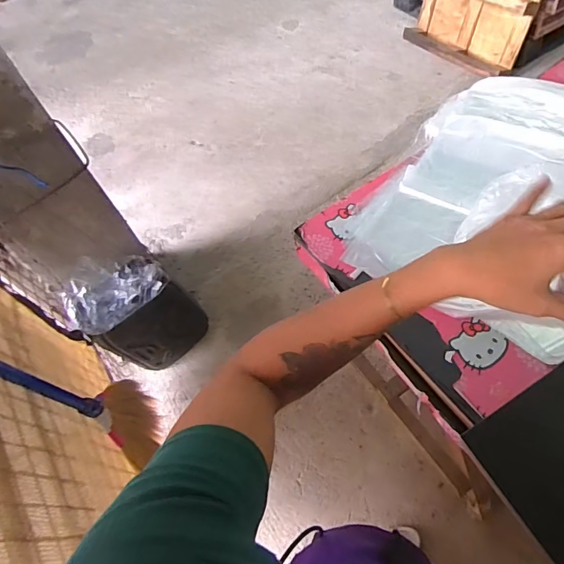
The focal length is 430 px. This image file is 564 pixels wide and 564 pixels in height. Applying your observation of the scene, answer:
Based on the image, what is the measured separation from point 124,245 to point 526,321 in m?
1.252

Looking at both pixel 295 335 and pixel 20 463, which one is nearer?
pixel 295 335

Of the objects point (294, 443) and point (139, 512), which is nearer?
point (139, 512)

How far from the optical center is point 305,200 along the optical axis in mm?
2124

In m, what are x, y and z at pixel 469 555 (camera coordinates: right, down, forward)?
(0.556, 0.803, 1.248)

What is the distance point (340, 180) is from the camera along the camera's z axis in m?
2.191

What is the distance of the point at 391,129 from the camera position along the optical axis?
234.2cm

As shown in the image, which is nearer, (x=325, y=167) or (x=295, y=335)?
(x=295, y=335)

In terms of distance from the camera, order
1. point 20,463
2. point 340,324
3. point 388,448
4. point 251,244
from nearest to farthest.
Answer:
point 340,324 → point 20,463 → point 388,448 → point 251,244

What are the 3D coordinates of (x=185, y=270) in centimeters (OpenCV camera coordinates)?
(-41.2, -5.3, 197.6)

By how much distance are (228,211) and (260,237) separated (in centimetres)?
25.8

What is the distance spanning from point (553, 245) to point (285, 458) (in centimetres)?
132.3

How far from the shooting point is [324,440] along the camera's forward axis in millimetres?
1480

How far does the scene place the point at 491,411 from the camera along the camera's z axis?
0.592 m

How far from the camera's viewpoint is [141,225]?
2229 mm

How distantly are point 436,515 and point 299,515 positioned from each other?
0.426 metres

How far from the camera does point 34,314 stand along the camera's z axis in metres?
1.223

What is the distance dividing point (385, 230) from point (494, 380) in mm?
322

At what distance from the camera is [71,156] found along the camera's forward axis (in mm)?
1277

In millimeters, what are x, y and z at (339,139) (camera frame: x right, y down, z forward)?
(326, -796, 2361)

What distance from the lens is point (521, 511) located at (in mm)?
534

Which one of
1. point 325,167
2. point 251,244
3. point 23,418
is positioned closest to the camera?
point 23,418

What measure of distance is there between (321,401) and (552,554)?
104.2 cm
